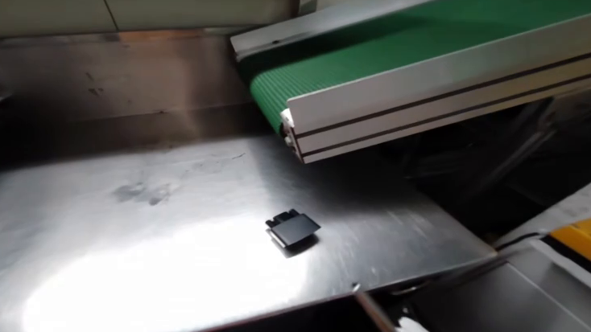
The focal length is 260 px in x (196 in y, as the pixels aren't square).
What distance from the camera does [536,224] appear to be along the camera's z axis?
484 millimetres

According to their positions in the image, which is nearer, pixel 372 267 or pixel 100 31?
pixel 372 267

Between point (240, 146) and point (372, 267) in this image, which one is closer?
point (372, 267)

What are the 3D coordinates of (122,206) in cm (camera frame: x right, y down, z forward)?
(-25.0, 7.9, 34.4)

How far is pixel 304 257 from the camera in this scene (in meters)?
0.31

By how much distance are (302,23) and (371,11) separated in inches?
5.12

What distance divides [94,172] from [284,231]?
13.64 inches

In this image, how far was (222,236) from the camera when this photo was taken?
0.32 meters

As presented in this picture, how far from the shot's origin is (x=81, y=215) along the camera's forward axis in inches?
12.84

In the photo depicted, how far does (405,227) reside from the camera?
0.36m

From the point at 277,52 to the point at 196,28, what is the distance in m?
0.20

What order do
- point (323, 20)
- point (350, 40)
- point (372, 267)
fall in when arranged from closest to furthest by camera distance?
1. point (372, 267)
2. point (350, 40)
3. point (323, 20)

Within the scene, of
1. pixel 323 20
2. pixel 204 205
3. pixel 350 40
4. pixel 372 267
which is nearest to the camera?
pixel 372 267

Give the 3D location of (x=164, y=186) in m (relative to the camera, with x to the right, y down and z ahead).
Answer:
(-0.204, 0.044, 0.379)

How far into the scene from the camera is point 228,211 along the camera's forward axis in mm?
353

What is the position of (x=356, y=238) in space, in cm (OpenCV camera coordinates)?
(7.2, 11.6, 33.9)

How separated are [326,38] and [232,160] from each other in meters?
0.34

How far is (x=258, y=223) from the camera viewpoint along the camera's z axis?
1.125ft

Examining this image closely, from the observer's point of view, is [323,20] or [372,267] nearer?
[372,267]

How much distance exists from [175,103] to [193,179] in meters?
0.31

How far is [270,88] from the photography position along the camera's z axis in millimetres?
361

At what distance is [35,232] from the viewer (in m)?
0.30

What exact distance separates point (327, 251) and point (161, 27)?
609 millimetres
